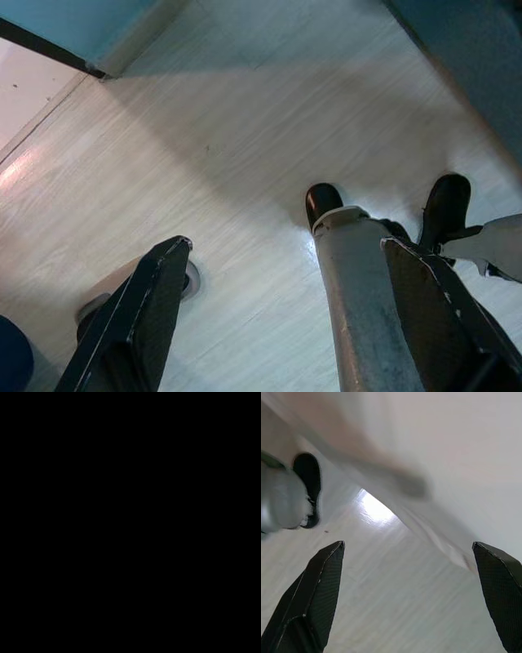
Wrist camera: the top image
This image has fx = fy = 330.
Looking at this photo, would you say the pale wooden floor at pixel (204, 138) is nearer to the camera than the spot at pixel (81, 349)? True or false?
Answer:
false
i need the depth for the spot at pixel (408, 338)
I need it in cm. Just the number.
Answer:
9.5
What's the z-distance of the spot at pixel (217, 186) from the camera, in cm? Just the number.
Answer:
64.0
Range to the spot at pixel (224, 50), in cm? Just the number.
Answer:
60.9
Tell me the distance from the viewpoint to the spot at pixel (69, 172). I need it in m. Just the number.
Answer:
0.657
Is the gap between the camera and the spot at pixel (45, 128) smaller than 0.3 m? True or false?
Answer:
false
